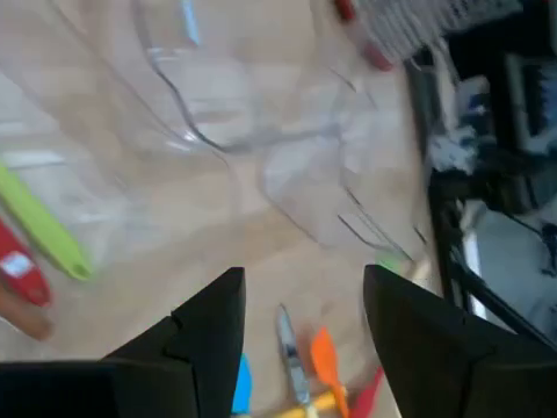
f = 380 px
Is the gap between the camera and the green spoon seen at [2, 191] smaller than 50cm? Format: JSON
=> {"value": true}
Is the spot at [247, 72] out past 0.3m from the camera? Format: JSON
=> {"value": true}
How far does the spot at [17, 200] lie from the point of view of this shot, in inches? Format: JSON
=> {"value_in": 8.6}
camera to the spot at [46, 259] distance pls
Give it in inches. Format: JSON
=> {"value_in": 9.2}
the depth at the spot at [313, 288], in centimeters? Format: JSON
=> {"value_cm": 41.6}
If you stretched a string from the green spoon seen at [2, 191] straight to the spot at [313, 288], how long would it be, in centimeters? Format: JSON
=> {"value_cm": 30.2}
